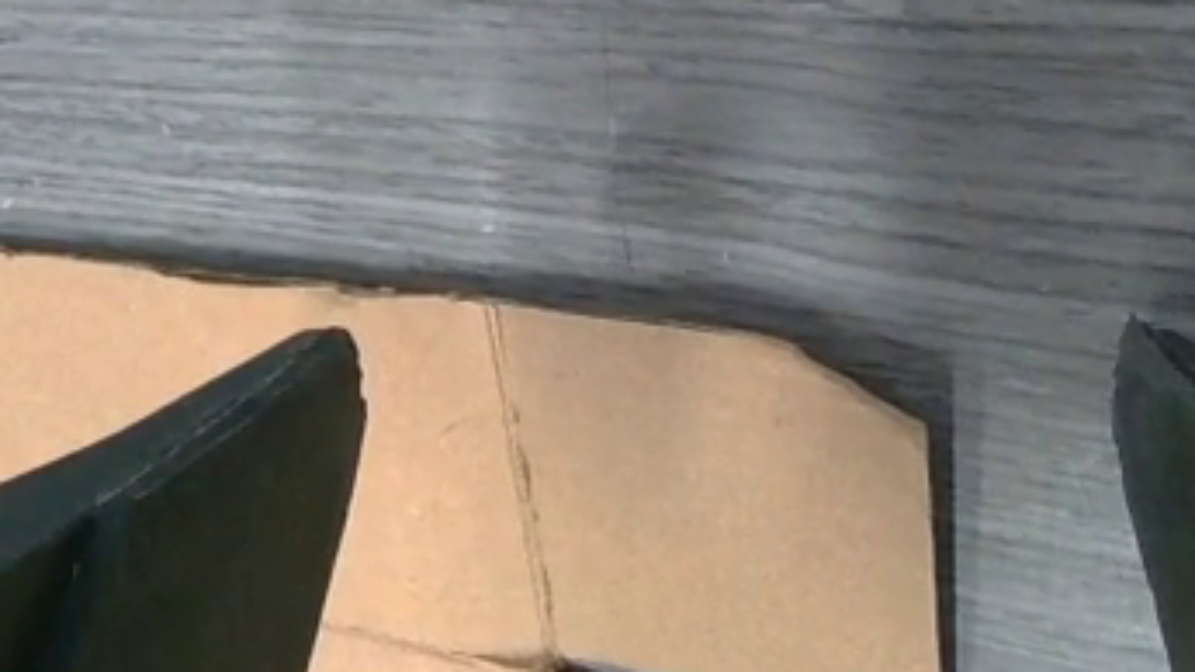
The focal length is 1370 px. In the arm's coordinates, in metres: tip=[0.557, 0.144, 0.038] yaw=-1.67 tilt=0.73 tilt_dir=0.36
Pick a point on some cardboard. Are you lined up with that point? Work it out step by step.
Cardboard: pixel (597, 497)
Where the gripper would land if lowered vertically: (780, 301)
Gap right in the picture ~ -0.027 m
Gap up in the picture ~ -0.032 m
Picture right, in the arm's axes = (cos(yaw), sin(yaw)) = (cos(-1.67), sin(-1.67)) = (-0.099, -0.995)
Picture up, in the arm's axes = (-sin(yaw), cos(yaw)) = (0.995, -0.099)
Move = gap right * picture right + gap up * picture up = -0.027 * (-0.099, -0.995) + (-0.032) * (0.995, -0.099) = (-0.029, 0.030) m
Target = tip + move = (0.557, 0.144) + (-0.029, 0.030) = (0.528, 0.174) m
Distance to move = sqrt((-0.029)**2 + 0.030**2) = 0.042 m
Lined up (within 0.02 m)? 0.042 >= 0.02, so no
